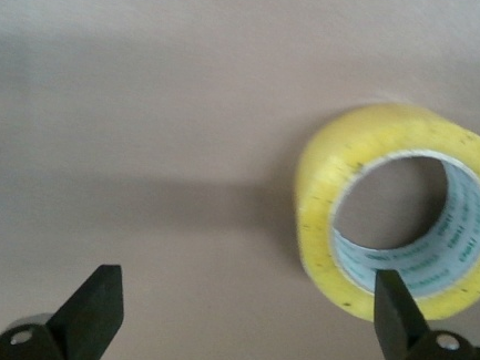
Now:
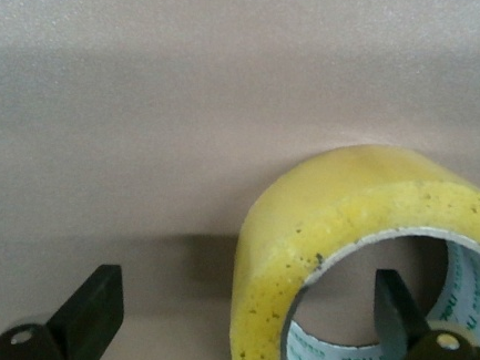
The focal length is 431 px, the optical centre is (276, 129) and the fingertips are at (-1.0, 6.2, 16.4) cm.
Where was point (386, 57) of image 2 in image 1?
[412, 40]
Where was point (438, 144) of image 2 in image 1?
[446, 105]
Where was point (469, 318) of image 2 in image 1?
[459, 227]
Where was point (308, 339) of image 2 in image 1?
[343, 239]
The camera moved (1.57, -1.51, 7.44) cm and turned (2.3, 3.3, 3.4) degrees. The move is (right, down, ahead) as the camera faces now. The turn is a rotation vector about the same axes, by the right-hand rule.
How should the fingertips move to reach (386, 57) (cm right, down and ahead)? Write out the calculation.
In image 1: (412, 40)
Lens distortion: small
With the camera's turn undone = (412, 40) rotated by (-2.3, -3.3, -3.4) degrees = (379, 52)
Disparity in x = 379 − 386 = -7 px, too small to triangulate
Depth by eye ≈ 16.5 cm
Right of the camera = (x − centre x) × depth ÷ focal length = (386 − 276) × 16.5 ÷ 431 = 4.2 cm
Down from the camera = (y − centre y) × depth ÷ focal length = (57 − 129) × 16.5 ÷ 431 = -2.8 cm
Offset = (right, down, depth) − fingertips = (4.2, -2.8, 16.5) − (-1.0, 6.2, 16.4) = (5.2, -9.0, 0.1) cm
Between the fingers? no
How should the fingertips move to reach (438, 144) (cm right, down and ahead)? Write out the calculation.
In image 1: (446, 105)
Lens distortion: small
With the camera's turn undone = (446, 105) rotated by (-2.3, -3.3, -3.4) degrees = (416, 114)
Disparity in y = 114 − 144 = -30 px
Pixels from centre = 114 − 129 = -15 px
Depth = (focal length × move down − pixels from centre × move ahead) ÷ disparity = (431 × (-1.51) − (-15) × 7.44) ÷ (-30) = (-650.81 − (-111.6)) ÷ (-30) = -539.21 ÷ (-30) = 18.0 cm
Right of the camera = (x − centre x) × depth ÷ focal length = (438 − 276) × 18.0 ÷ 431 = 6.8 cm
Down from the camera = (y − centre y) × depth ÷ focal length = (144 − 129) × 18.0 ÷ 431 = 0.6 cm
Offset = (right, down, depth) − fingertips = (6.8, 0.6, 18.0) − (-1.0, 6.2, 16.4) = (7.8, -5.6, 1.6) cm
Between the fingers? no
